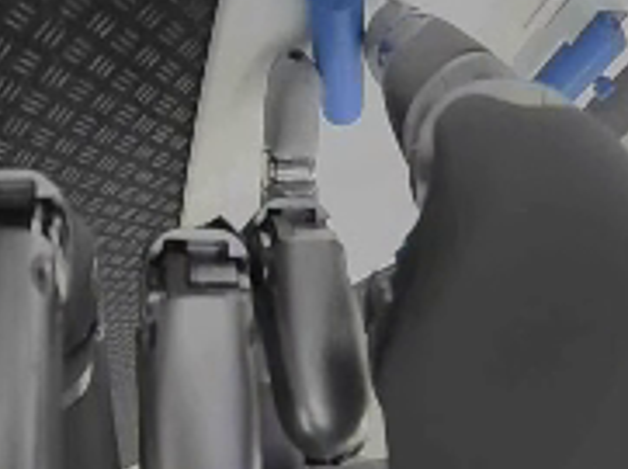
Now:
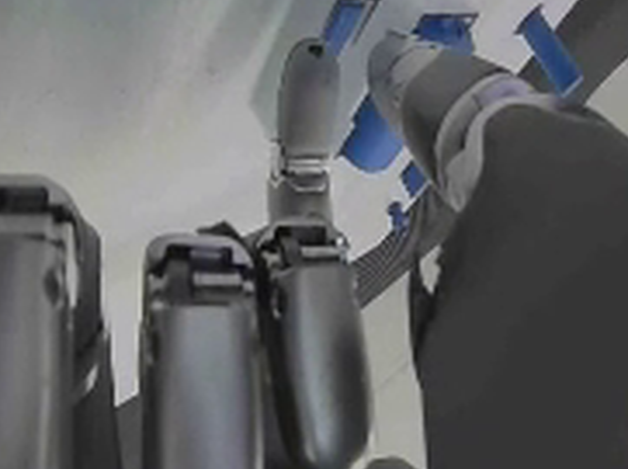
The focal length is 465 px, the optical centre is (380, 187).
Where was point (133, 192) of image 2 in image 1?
[359, 129]
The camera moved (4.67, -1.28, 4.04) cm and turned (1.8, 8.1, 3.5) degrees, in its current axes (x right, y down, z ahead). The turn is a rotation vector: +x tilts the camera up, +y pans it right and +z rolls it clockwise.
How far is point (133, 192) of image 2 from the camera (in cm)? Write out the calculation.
Same point in image 1: (359, 129)
Lens distortion: too large to triangulate
Depth by eye ≈ 14.1 cm
